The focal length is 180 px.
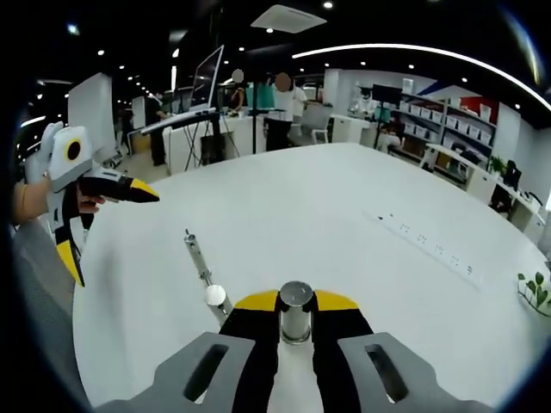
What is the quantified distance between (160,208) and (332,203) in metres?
0.37

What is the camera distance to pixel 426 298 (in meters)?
0.17

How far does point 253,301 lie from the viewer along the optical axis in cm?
8.9

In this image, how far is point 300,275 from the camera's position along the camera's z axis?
0.710 ft

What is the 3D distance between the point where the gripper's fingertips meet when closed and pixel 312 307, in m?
0.03

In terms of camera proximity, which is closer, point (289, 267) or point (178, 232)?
point (289, 267)

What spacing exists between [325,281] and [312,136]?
235.6 centimetres

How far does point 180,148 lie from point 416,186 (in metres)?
2.10

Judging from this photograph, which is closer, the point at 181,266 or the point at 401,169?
the point at 181,266

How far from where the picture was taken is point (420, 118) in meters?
3.45

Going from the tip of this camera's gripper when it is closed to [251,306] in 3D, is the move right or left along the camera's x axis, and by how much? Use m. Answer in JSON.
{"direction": "left", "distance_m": 0.022}

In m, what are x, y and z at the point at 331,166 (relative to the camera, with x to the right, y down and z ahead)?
(0.142, -0.139, 0.556)

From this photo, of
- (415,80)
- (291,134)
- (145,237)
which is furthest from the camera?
(415,80)

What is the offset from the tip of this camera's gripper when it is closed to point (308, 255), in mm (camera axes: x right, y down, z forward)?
(26, 0, 121)

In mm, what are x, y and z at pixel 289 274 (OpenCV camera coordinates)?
(3, 80, 217)

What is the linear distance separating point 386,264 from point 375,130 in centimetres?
391.8

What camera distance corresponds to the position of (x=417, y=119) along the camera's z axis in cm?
354.8

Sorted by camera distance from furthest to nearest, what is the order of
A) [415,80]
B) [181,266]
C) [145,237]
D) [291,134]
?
[415,80] > [291,134] > [145,237] > [181,266]

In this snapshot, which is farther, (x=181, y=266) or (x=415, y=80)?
(x=415, y=80)

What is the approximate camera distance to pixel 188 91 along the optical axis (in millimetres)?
3597

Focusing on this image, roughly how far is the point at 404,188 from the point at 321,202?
29.9 centimetres

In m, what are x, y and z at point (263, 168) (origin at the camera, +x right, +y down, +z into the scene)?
(-0.070, -0.122, 0.517)

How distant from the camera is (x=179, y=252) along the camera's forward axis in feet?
0.77

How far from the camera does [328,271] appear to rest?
8.76 inches

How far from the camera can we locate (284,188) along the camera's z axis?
1.357ft

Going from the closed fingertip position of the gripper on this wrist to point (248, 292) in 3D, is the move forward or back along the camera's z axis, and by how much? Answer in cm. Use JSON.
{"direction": "forward", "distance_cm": 6.7}

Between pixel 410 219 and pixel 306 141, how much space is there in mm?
2176
